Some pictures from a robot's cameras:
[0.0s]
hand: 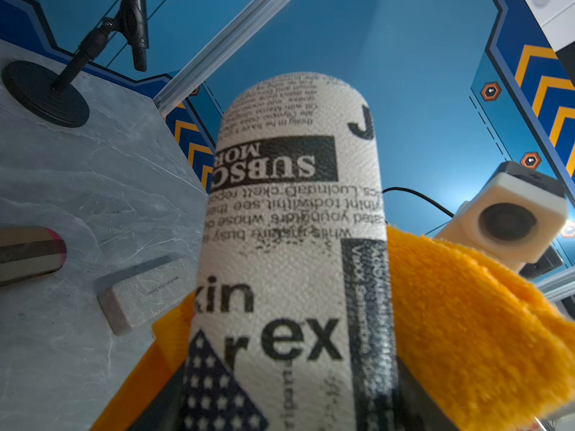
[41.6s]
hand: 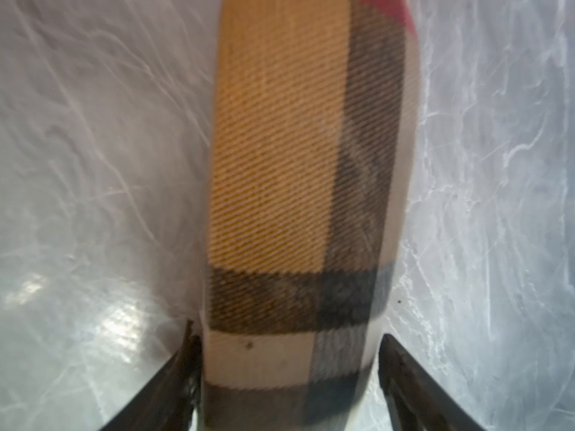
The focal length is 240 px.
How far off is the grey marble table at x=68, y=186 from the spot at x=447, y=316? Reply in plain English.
They're about 0.186 metres apart.

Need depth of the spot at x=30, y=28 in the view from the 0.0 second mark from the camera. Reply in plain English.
I'd estimate 0.443 metres.

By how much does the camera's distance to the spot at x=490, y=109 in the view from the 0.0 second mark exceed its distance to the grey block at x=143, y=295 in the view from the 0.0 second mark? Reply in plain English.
by 0.231 metres

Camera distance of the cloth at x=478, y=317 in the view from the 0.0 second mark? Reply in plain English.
I'd say 0.081 metres.

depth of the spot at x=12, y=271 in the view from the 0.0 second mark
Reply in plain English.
I'd say 0.261 metres.

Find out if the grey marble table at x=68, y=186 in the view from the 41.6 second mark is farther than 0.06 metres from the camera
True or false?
True

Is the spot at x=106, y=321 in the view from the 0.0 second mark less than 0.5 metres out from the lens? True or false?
True

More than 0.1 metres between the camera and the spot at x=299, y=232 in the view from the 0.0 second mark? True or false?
False

